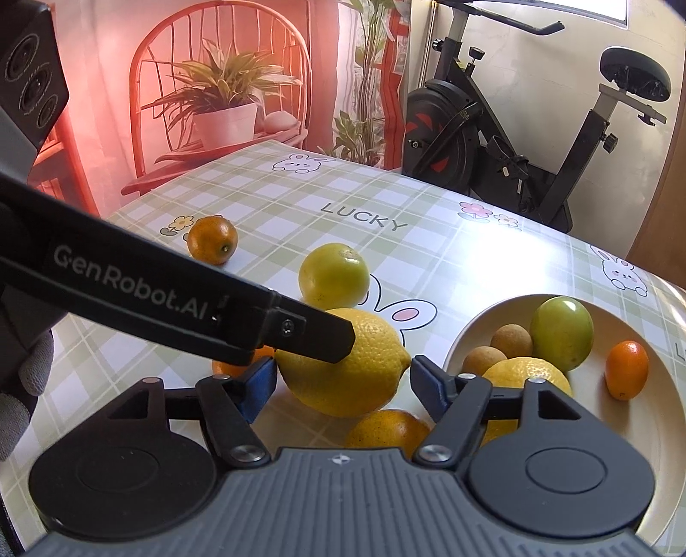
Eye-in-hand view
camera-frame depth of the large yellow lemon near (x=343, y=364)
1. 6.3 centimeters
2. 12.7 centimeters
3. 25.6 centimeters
2. 12.7 centimeters
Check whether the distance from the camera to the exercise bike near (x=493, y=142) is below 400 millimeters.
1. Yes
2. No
2. No
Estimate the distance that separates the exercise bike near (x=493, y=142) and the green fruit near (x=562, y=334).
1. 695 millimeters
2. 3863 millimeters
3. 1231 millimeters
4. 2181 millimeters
1. 695 millimeters
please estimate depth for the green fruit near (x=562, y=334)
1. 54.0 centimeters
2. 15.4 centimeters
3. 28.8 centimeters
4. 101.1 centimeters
2. 15.4 centimeters
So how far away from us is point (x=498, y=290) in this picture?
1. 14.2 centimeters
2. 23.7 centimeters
2. 23.7 centimeters
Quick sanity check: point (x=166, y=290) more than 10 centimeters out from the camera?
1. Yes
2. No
2. No
